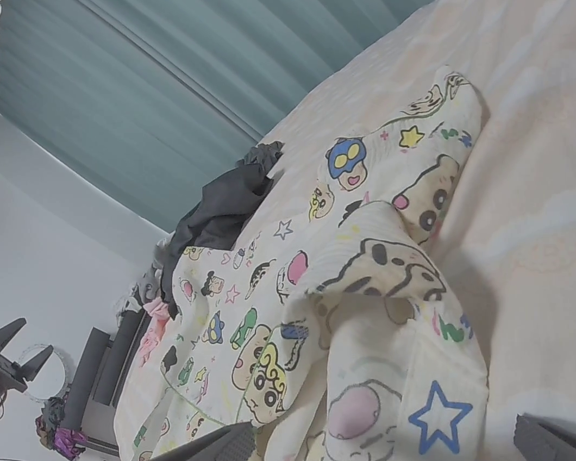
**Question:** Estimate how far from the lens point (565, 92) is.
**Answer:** 9.1 cm.

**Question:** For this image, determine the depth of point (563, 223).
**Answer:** 7.6 cm.

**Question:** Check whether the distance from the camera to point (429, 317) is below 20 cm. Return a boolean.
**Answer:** True

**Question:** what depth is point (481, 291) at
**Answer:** 9.4 cm.

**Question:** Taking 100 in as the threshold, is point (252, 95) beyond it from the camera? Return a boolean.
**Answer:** False

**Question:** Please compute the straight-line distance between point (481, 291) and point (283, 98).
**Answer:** 166.2 cm.

